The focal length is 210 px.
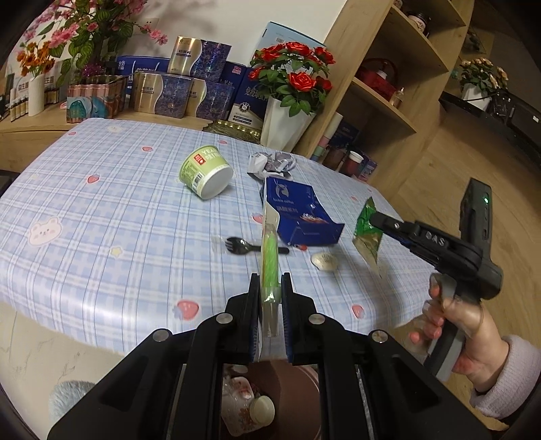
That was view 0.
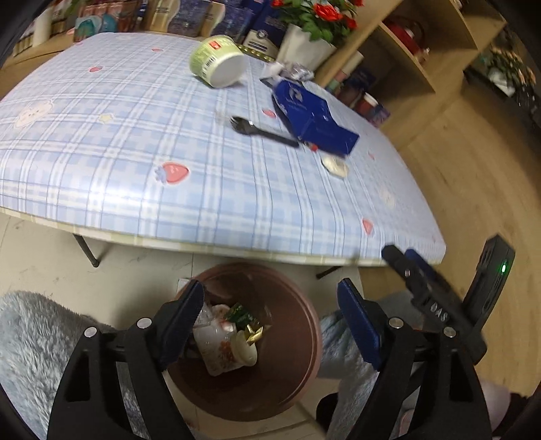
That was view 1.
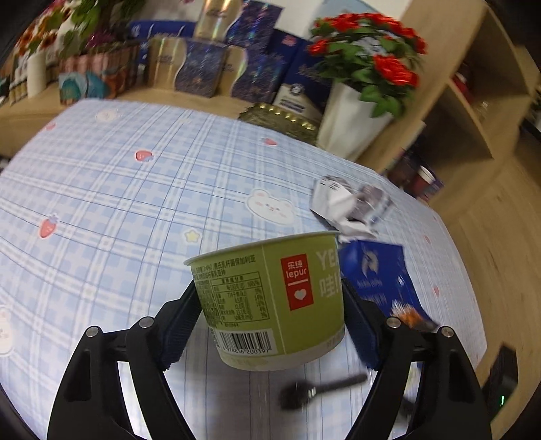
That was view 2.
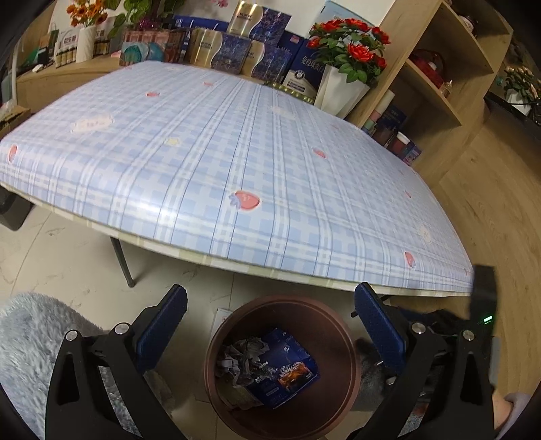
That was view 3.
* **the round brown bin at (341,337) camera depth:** 0.32m.
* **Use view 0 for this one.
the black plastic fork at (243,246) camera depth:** 0.30m.
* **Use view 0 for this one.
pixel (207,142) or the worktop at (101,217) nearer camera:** The worktop at (101,217).
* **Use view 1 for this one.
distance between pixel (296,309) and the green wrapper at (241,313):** 0.17m.
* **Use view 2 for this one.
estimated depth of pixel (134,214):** 0.18m.
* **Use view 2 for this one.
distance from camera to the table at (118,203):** 0.18m.
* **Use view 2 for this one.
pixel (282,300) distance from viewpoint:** 0.07m.
